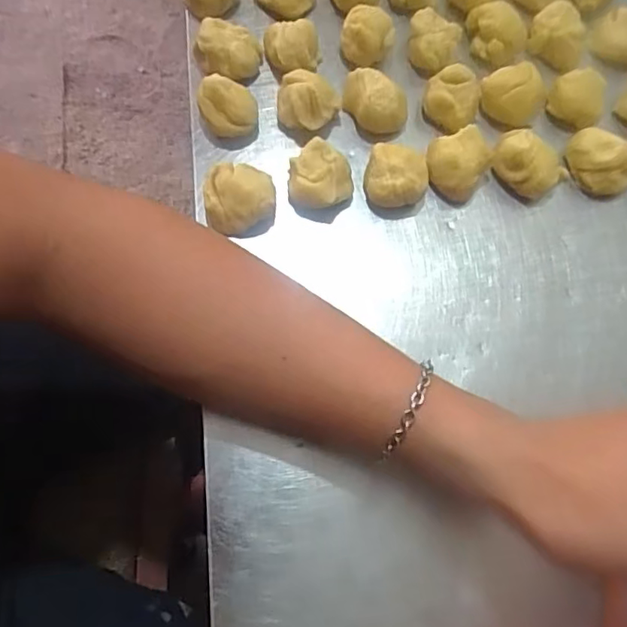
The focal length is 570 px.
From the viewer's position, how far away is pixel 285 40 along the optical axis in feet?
1.237

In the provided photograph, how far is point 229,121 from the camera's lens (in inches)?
14.46

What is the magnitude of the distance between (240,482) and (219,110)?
0.228m

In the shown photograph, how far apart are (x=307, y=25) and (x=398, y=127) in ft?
0.300

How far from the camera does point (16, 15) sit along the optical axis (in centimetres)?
127.9

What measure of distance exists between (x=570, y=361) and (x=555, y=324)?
26 millimetres

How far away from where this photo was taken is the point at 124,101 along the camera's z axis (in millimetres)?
1272

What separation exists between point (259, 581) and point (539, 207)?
295 mm

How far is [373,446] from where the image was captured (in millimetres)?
273

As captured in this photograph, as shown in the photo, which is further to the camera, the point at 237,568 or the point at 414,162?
the point at 414,162

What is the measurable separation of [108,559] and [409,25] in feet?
1.813

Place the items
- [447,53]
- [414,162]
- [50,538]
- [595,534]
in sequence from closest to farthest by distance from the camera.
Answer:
[595,534], [414,162], [447,53], [50,538]

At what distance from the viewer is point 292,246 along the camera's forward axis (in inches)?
15.51

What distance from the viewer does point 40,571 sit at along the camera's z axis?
1.656 ft

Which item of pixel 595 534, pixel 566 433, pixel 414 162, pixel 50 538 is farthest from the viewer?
pixel 50 538

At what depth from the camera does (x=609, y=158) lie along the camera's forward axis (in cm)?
37.3

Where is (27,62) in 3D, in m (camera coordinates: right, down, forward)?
(-0.643, -0.565, 1.280)

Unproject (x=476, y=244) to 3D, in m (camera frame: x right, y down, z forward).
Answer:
(0.107, -0.045, 0.374)

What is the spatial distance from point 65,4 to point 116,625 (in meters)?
1.308

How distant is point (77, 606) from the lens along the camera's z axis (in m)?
0.504

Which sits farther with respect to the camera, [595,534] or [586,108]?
[586,108]

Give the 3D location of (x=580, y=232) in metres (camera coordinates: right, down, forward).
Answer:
(0.180, -0.055, 0.386)

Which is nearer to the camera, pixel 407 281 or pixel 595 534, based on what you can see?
pixel 595 534
